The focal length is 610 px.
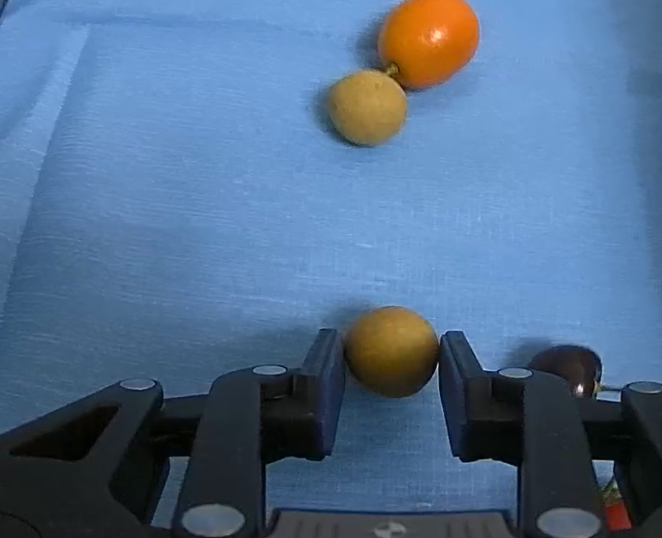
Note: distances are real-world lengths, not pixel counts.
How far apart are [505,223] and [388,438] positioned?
0.290 feet

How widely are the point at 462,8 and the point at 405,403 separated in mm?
146

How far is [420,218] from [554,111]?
0.080 m

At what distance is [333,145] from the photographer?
0.219 m

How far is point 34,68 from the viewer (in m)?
0.224

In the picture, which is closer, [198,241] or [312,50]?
[198,241]

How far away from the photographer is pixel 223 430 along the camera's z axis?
0.086m

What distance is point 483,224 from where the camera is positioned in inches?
8.36

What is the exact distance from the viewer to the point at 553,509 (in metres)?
0.064

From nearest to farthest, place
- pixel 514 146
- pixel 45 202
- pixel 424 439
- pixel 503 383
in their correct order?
pixel 503 383, pixel 424 439, pixel 45 202, pixel 514 146

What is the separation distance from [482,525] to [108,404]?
60 mm

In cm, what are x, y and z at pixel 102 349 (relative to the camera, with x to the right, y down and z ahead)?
(-7.4, 2.7, 18.6)

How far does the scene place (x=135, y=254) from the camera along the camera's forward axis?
19.9 cm

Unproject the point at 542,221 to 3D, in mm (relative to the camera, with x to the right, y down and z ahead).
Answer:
(78, -17, 215)

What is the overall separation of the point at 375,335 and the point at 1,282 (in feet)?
0.441

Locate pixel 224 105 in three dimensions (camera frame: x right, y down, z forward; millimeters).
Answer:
(-41, -61, 221)

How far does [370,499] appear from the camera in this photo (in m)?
0.175

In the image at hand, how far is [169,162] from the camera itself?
212 mm

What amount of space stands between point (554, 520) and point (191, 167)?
18.0 centimetres

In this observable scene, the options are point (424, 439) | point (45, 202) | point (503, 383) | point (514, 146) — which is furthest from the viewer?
point (514, 146)

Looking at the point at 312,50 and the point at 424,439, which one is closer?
the point at 424,439

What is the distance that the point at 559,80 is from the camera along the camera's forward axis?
0.239 meters
